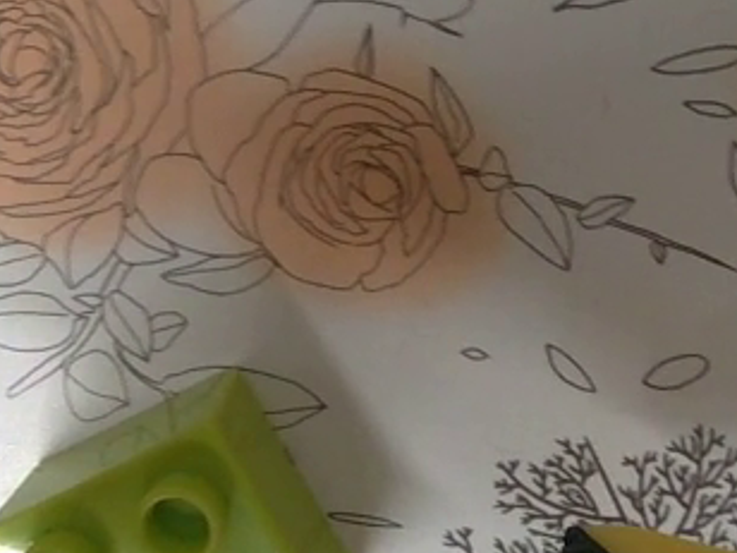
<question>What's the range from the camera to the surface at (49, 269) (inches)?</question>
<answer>Approx. 4.6 inches.</answer>
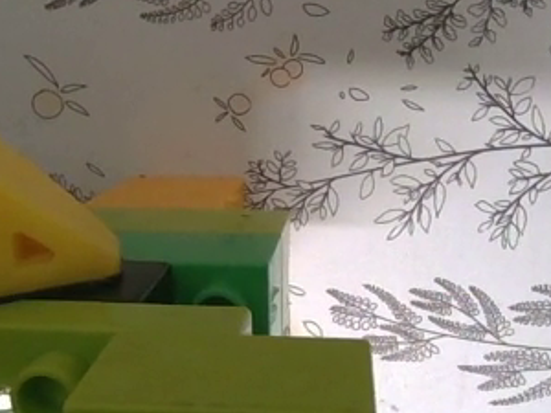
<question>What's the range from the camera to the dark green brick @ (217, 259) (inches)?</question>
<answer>Approx. 4.6 inches.</answer>
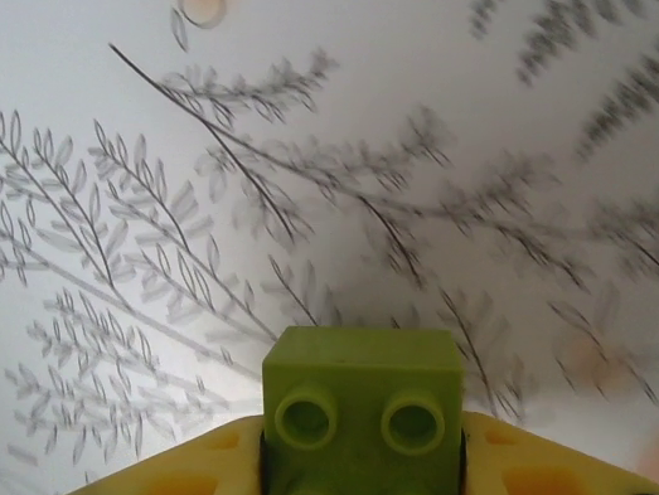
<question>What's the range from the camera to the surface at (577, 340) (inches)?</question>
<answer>Approx. 3.9 inches.</answer>
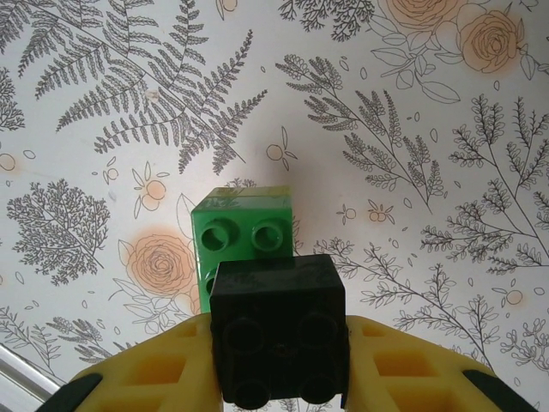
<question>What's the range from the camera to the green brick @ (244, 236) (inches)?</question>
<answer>Approx. 3.8 inches.</answer>
